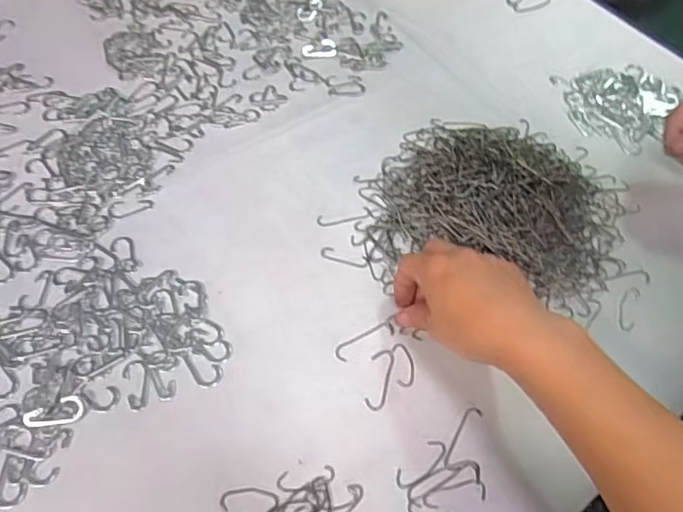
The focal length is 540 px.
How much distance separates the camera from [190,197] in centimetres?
46.7

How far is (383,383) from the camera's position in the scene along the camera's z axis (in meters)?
0.385

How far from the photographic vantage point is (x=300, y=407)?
373mm

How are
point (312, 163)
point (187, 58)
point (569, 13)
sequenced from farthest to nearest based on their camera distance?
point (569, 13)
point (187, 58)
point (312, 163)

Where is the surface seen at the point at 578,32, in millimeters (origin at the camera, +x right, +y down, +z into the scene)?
(270, -254, 616)

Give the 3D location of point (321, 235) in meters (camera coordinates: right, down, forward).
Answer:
(-0.017, -0.017, 0.451)

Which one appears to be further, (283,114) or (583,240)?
(283,114)

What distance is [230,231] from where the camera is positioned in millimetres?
448

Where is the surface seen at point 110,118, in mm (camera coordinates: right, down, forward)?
(-217, -129, 508)

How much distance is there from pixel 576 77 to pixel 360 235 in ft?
1.022

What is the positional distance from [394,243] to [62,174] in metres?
0.294

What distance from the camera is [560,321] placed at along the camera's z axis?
0.307 m

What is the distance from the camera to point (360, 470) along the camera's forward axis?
35.3 centimetres

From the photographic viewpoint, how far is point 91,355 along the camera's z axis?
0.387 metres

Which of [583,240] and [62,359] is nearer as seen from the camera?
[62,359]

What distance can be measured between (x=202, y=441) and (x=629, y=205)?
15.72 inches

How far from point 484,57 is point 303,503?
477 mm

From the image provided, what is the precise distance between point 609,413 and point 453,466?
0.413ft

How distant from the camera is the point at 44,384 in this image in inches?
14.69

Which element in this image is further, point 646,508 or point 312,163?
point 312,163

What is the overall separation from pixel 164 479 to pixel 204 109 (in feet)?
1.103

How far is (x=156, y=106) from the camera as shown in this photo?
20.59 inches

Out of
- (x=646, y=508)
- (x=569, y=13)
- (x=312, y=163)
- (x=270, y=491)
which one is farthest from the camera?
(x=569, y=13)
